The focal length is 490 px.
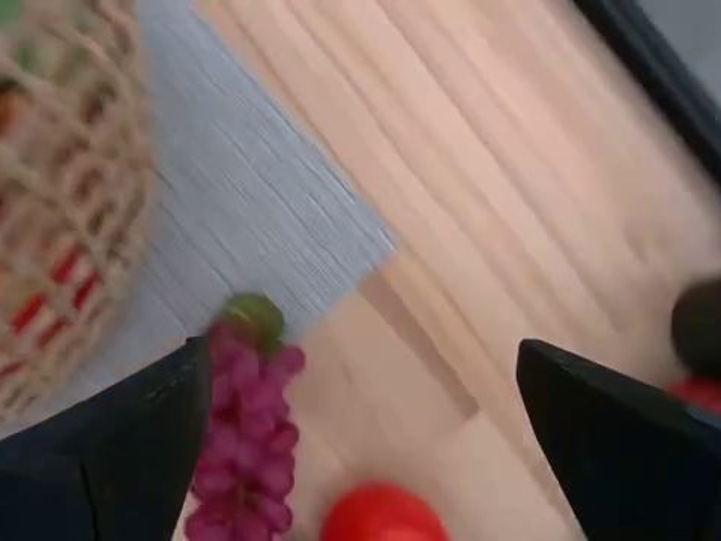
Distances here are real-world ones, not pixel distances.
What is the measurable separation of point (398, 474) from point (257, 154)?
22.1cm

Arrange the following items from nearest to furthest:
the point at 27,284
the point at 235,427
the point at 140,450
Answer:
1. the point at 140,450
2. the point at 27,284
3. the point at 235,427

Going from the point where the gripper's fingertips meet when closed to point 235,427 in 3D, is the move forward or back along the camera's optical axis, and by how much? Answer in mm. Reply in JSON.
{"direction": "forward", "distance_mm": 138}

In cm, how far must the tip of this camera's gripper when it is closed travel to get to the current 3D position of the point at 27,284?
14.9

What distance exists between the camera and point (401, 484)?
297mm

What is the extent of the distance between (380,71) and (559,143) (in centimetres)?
13.8

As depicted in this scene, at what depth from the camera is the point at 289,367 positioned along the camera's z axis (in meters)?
0.268

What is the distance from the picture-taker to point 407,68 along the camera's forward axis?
1.135 ft

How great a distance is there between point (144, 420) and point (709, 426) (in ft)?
0.264

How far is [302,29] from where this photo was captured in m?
0.337

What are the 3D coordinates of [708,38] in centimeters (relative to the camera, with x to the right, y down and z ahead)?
(27.6, -18.5, 40.4)

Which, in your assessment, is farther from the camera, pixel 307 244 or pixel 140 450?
pixel 307 244

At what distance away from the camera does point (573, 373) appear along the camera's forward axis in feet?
0.291

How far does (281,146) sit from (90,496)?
28.3cm

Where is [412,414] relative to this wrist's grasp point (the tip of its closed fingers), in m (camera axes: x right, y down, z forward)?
(0.028, 0.070, 0.195)

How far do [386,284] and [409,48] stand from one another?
171mm

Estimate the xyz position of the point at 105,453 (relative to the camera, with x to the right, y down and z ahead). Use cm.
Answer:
(-3.3, 2.4, 6.1)

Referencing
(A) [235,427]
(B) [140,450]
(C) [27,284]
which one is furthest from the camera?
(A) [235,427]

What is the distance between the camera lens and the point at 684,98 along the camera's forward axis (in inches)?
14.55

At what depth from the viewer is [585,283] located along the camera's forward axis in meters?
0.341

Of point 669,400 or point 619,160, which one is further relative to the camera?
point 619,160

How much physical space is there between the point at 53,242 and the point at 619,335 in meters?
0.339

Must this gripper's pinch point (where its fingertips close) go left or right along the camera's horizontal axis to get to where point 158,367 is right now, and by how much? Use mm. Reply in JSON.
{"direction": "left", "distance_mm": 41}

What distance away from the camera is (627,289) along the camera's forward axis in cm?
34.6

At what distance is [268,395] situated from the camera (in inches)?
9.82

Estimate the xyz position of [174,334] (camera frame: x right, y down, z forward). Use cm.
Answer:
(-11.2, 3.8, 28.6)

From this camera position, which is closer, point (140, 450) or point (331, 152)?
point (140, 450)
